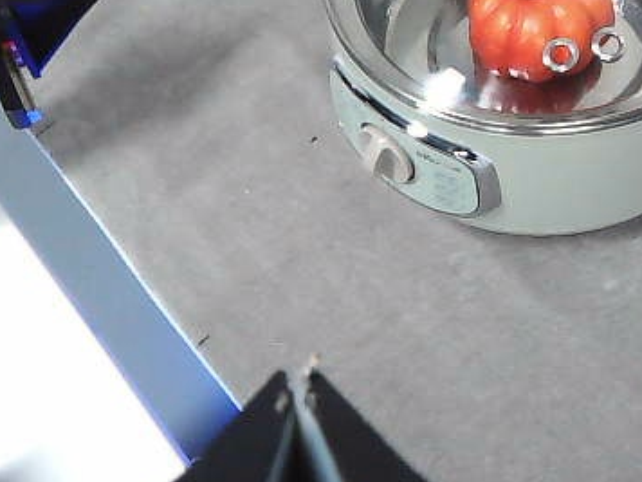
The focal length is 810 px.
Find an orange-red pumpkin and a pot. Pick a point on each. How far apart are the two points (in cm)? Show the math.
Orange-red pumpkin: pixel (536, 6), depth ≈ 43.9 cm
Pot: pixel (572, 174), depth ≈ 40.5 cm
Gap in the image plane ≈ 9.3 cm
Depth gap = 43.9 - 40.5 = 3.4 cm
Total distance = √(gap in the image plane² + depth gap²) = √(9.3² + 3.4²) = 9.9 cm
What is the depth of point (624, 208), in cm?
44.7
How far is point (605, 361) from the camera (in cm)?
46.0
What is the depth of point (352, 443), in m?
0.10
